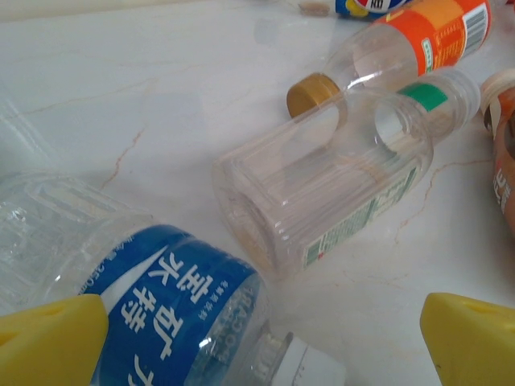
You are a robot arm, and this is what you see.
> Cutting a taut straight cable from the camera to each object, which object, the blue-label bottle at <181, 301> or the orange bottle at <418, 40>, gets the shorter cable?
the blue-label bottle
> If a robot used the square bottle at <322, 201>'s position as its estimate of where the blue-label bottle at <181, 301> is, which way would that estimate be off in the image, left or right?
right
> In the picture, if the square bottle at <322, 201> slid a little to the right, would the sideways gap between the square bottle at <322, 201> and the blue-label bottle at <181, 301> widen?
yes
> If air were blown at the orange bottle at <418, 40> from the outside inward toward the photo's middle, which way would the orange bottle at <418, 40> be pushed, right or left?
left
